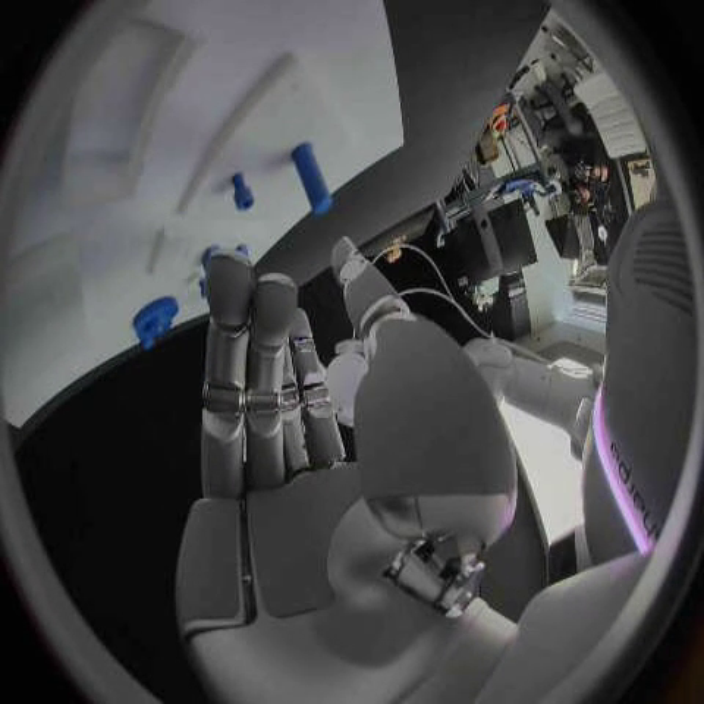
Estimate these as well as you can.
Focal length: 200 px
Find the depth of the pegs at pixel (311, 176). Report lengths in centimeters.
11.2 centimeters
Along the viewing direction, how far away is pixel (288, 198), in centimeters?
17.0 centimeters
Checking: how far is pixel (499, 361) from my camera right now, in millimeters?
328 millimeters
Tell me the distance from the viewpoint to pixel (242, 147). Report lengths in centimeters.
8.5 centimeters
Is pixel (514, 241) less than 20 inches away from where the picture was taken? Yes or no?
no
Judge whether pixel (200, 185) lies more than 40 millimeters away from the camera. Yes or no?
yes
